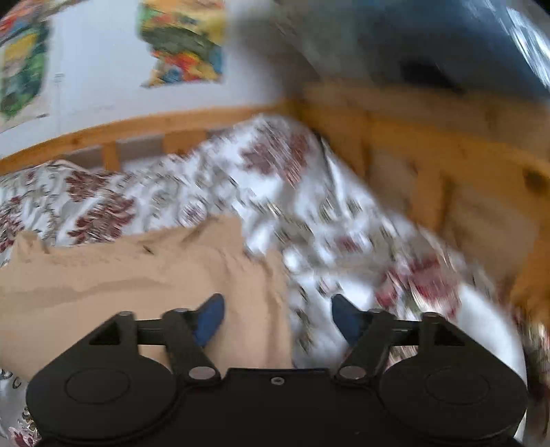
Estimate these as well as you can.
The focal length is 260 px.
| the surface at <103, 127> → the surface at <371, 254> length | 0.712 m |
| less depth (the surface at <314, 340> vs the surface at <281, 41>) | the surface at <314, 340> |
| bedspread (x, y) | <309, 220> |
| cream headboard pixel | not in this picture |
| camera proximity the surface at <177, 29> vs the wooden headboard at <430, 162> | the wooden headboard at <430, 162> |
